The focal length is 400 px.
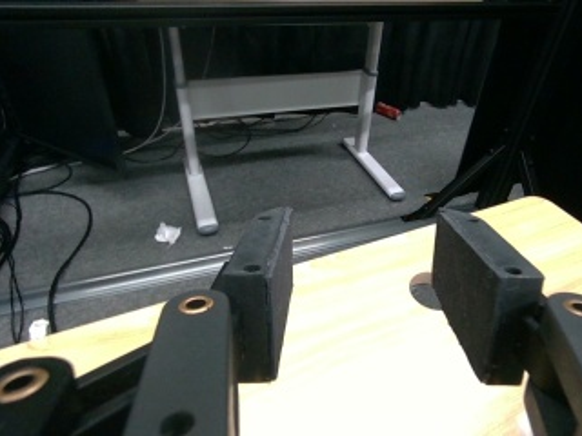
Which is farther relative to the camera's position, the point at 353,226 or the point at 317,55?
the point at 317,55

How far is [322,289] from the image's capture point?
1.280ft

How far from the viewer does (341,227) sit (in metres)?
1.41

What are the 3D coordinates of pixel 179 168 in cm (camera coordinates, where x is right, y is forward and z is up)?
(-46.6, 170.9, 21.1)

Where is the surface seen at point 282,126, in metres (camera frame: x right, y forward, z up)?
(-0.037, 2.032, 0.470)

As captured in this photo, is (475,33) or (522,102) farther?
(475,33)

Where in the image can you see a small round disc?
(426,293)

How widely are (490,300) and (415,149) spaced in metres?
1.95

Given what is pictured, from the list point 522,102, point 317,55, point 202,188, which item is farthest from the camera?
point 317,55

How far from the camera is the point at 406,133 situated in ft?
6.69

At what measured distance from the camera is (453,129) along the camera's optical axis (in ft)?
6.88

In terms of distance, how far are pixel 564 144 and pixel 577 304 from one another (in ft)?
4.73

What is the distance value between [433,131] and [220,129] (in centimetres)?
111.2

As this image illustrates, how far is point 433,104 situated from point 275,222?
2489mm

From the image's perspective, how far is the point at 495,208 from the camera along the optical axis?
0.50m

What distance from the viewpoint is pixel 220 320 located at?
0.212ft

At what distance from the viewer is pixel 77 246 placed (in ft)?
4.37

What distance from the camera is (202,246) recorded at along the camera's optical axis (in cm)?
134.0
